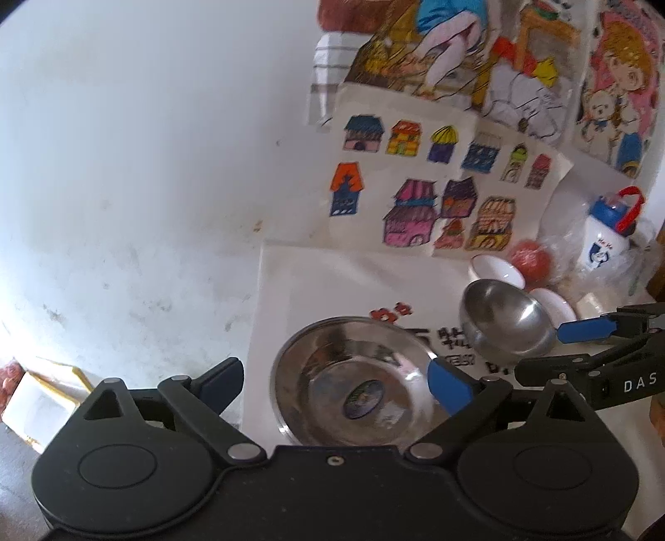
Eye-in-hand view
### dist the point at (343, 408) to the point at (383, 98)?
Options: 22.9 centimetres | 33.9 centimetres | 50.1 centimetres | 15.5 centimetres
33.9 centimetres

### dist the point at (272, 442) to the point at (194, 342)?
Options: 24.3 centimetres | 42.4 centimetres
42.4 centimetres

### dist the point at (205, 151) to the point at (276, 91)?
Options: 11.8 centimetres | 8.4 centimetres
11.8 centimetres

### The point at (343, 408) is it farther from camera than the point at (383, 98)?
Options: Yes | No
No

